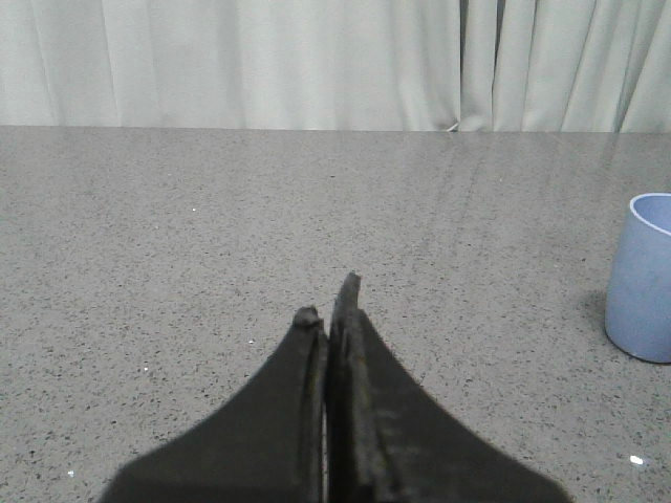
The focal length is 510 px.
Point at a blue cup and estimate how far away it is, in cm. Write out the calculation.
Pixel: (640, 288)
Edge pixels: (637, 196), (637, 357)
Size in pixels = 357 − 196 = 161 px
Real size ≈ 11.6 cm
Depth = focal length × real size ÷ size in pixels = 510 × 11.6 ÷ 161 = 36.7 cm
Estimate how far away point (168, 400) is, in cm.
32.3
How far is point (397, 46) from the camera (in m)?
0.764
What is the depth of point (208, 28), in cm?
71.8
